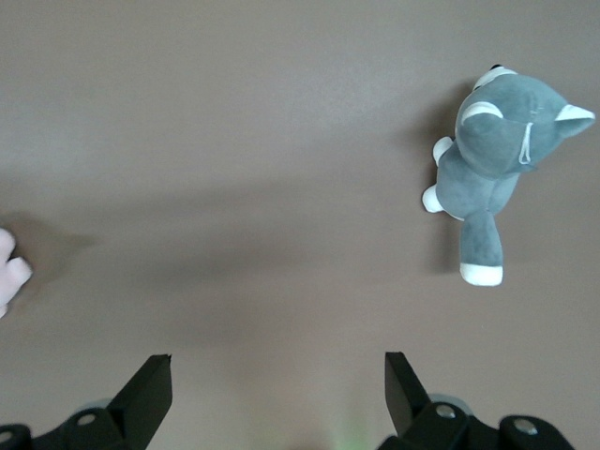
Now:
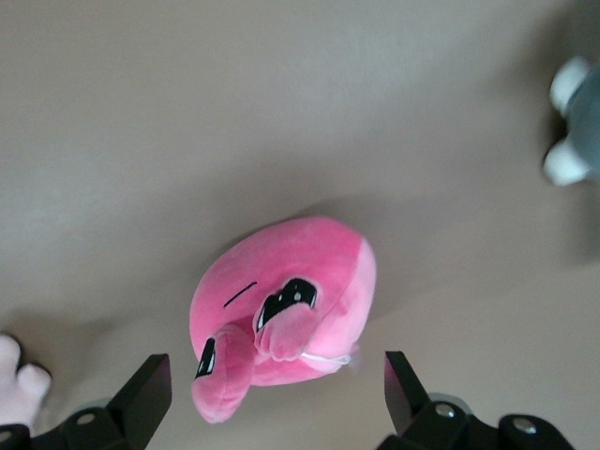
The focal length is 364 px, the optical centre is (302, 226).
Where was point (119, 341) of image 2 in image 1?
[95, 255]
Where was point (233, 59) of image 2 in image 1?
[232, 75]
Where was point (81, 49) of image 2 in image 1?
[128, 39]
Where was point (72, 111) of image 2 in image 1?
[109, 78]
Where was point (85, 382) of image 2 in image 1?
[58, 282]
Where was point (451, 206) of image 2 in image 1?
[356, 212]
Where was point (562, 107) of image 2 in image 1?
[436, 163]
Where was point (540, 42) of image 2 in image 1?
[431, 119]
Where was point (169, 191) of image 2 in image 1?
[164, 152]
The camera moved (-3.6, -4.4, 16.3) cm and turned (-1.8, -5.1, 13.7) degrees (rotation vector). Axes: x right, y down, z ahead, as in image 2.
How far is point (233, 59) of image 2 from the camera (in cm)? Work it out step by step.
In image 1: (232, 75)
Lens distortion: small
Without the rotation = (232, 75) rotated by (1.8, 5.1, -13.7) degrees = (229, 81)
Disparity in y = 81 − 59 = 22 px
Pixels from centre = 81 − 226 = -145 px
Depth = (focal length × move down − pixels from centre × move ahead) ÷ disparity = (364 × (-4.4) − (-145) × 16.3) ÷ 22 = (-1601.6 − (-2363.5)) ÷ 22 = 761.9 ÷ 22 = 34.6 cm
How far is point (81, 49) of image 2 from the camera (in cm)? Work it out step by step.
In image 1: (128, 39)
Lens distortion: small
Without the rotation = (128, 39) rotated by (1.8, 5.1, -13.7) degrees = (125, 75)
Disparity in x = 125 − 81 = 44 px
Pixels from centre = 125 − 302 = -177 px
Depth = (focal length × move right − pixels from centre × move ahead) ÷ disparity = (364 × (-3.6) − (-177) × 16.3) ÷ 44 = (-1310.4 − (-2885.1)) ÷ 44 = 1574.7 ÷ 44 = 35.8 cm
